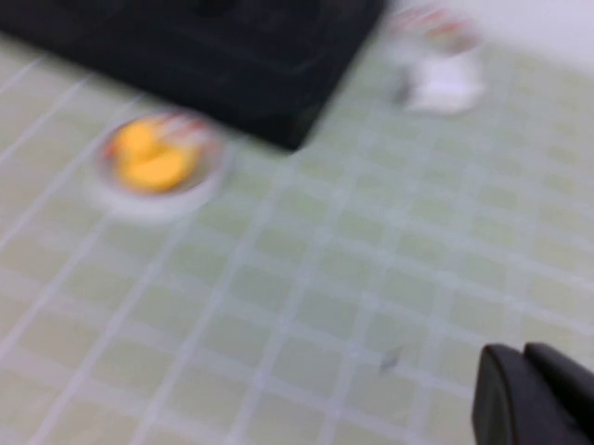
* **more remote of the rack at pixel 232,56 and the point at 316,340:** The rack at pixel 232,56
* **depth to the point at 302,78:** 45.5cm
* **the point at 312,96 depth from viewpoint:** 44.6cm
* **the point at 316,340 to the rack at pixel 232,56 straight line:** 25.3cm
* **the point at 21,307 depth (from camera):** 33.5cm
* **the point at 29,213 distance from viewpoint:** 37.8cm
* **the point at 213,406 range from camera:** 31.4cm
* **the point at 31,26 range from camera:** 47.7cm
